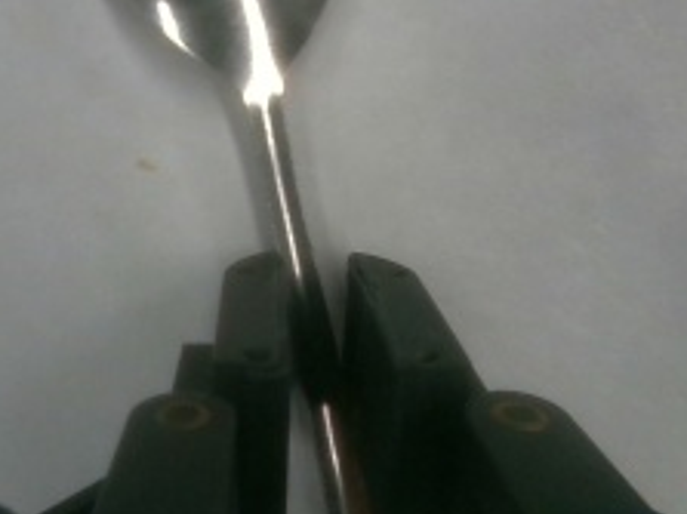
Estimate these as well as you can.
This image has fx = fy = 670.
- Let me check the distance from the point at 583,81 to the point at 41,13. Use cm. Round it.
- 9 cm.
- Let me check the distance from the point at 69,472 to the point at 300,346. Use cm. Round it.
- 5 cm.
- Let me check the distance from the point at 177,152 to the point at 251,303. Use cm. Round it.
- 4 cm.
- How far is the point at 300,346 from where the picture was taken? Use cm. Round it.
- 9 cm.
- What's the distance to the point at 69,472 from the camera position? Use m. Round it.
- 0.11 m.
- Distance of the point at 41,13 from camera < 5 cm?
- No.
